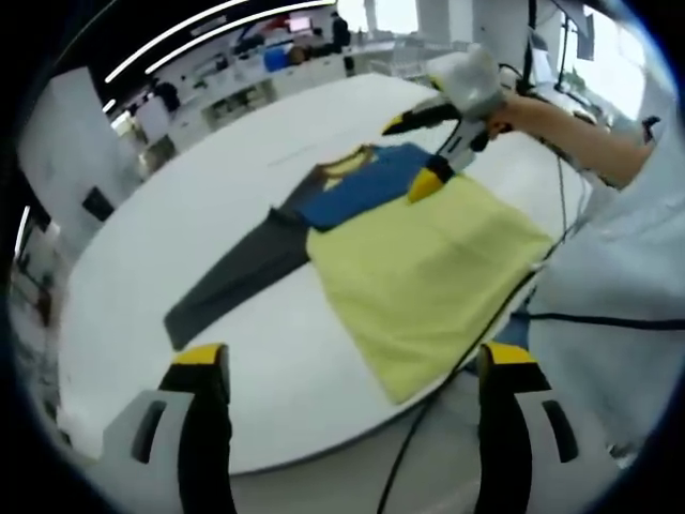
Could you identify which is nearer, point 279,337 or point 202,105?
point 279,337

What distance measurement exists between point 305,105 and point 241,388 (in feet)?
3.08

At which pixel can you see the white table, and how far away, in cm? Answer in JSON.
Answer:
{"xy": [193, 236], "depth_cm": 43.2}

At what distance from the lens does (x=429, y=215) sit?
0.36 m

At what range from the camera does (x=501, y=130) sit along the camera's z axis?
0.22m

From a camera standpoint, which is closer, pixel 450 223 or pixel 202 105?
pixel 450 223

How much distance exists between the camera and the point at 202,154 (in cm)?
69.6

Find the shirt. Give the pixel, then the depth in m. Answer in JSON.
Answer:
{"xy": [359, 184], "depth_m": 0.428}

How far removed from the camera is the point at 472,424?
184mm

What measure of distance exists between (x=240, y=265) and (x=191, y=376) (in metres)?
0.33

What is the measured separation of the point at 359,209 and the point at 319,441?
361 millimetres

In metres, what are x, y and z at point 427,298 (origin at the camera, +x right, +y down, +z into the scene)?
(0.101, 0.063, 0.288)

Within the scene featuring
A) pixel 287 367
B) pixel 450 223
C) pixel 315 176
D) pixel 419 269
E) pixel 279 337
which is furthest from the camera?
pixel 315 176

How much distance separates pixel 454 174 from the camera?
0.22 metres

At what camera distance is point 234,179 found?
0.53 metres

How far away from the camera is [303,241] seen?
0.37 m

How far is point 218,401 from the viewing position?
0.214 feet

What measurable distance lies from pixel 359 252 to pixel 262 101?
4254mm

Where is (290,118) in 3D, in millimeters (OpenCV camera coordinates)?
(-225, -484, 710)
